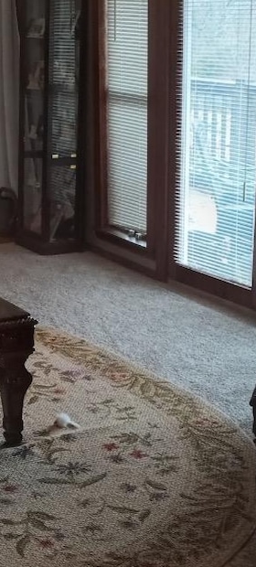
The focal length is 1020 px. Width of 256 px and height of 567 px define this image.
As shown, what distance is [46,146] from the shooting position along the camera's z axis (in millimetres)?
6809

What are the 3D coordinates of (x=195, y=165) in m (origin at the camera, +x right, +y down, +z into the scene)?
(0.38, -0.67, 5.82)

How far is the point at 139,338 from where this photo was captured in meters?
5.06

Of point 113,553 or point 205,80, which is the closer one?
point 113,553

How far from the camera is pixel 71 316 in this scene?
5.41 metres

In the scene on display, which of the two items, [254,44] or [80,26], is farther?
[80,26]

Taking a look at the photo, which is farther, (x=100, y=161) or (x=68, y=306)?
(x=100, y=161)

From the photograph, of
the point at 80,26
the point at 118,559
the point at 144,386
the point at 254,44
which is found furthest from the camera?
the point at 80,26

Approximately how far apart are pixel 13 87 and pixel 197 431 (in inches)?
159

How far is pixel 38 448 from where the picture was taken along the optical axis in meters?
3.80

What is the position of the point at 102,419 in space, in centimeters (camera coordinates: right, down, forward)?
(-10, 54, 406)

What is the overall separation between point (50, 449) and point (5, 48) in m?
4.14

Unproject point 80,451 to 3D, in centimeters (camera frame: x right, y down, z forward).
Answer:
(-18, 63, 378)

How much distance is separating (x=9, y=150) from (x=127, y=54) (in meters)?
1.47

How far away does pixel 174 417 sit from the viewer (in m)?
4.09

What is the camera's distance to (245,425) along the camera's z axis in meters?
4.03

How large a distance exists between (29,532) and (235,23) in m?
3.13

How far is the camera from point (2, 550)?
3082 millimetres

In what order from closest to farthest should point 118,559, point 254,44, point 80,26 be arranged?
point 118,559
point 254,44
point 80,26

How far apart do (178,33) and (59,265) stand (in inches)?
65.4

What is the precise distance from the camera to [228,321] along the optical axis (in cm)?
538

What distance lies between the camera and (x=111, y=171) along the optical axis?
664cm

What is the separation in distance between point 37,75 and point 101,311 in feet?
6.79
